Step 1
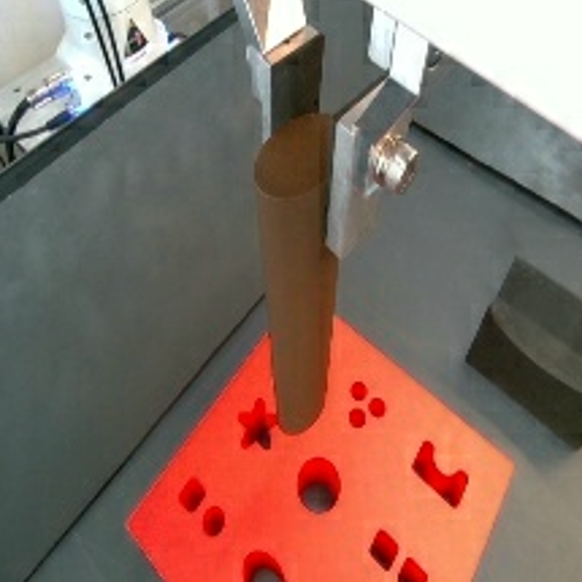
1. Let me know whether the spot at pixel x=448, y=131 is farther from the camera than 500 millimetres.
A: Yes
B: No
A
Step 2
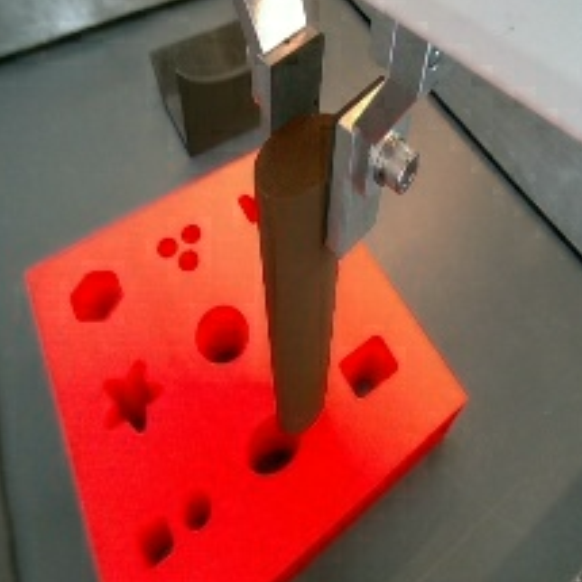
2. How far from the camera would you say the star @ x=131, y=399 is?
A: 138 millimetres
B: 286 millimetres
B
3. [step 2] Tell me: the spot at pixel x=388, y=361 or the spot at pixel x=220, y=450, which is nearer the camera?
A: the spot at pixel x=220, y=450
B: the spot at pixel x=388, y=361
A
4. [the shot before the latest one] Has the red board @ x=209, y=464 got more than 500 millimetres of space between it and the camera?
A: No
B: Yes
A
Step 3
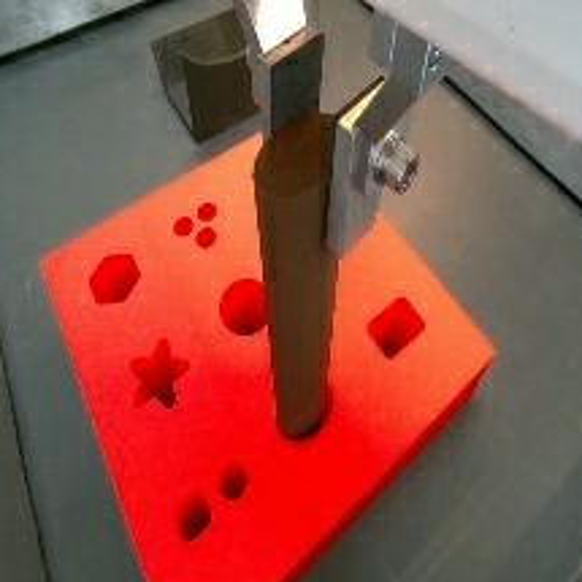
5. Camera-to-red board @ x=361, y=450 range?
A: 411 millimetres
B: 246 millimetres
B
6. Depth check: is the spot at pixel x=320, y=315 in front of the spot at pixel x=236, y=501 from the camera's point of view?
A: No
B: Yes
B
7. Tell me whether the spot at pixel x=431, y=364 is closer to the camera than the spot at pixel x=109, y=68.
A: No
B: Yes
B
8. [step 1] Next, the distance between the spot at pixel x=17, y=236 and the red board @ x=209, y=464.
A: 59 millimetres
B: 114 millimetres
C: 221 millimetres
C
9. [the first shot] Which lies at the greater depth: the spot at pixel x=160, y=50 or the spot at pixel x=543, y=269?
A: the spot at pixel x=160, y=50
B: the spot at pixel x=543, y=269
A
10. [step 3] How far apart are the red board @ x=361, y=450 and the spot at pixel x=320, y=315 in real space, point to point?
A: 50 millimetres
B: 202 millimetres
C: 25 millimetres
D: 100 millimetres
D
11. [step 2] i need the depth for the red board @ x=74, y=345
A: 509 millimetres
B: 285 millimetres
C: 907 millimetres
B
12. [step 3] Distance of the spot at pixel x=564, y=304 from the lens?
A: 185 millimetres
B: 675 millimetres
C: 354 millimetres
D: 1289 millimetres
C
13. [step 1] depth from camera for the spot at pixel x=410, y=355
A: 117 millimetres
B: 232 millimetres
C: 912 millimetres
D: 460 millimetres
D
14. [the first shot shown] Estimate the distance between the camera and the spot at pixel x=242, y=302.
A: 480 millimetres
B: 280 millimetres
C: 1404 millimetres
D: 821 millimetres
A
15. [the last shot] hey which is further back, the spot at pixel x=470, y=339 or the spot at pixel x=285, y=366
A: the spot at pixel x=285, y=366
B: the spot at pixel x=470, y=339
B
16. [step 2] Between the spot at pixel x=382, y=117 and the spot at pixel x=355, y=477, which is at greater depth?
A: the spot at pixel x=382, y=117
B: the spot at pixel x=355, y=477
B
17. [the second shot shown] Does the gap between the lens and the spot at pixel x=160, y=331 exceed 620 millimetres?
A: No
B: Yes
A
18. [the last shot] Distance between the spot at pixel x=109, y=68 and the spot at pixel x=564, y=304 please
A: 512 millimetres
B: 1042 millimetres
A
